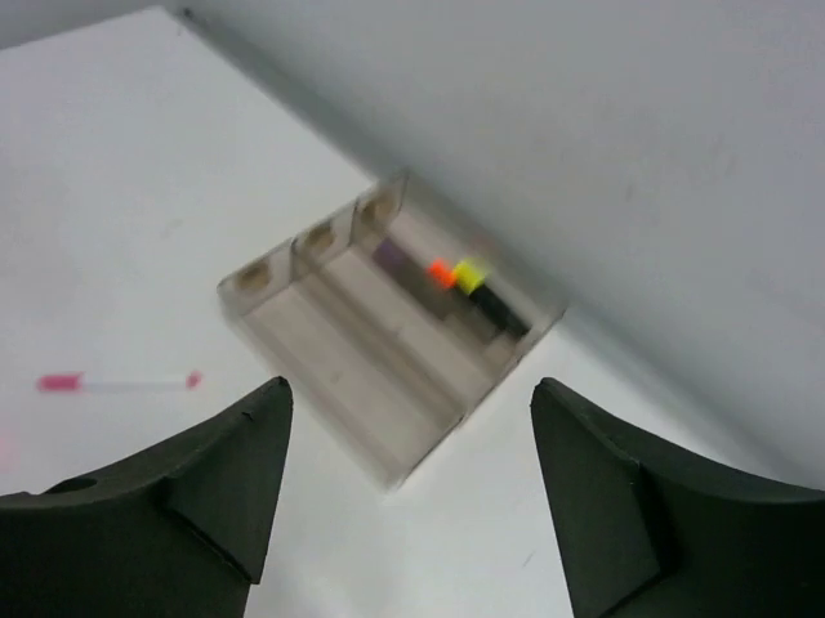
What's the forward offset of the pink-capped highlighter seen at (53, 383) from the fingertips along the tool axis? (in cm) 15
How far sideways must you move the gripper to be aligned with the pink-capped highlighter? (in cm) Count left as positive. 30
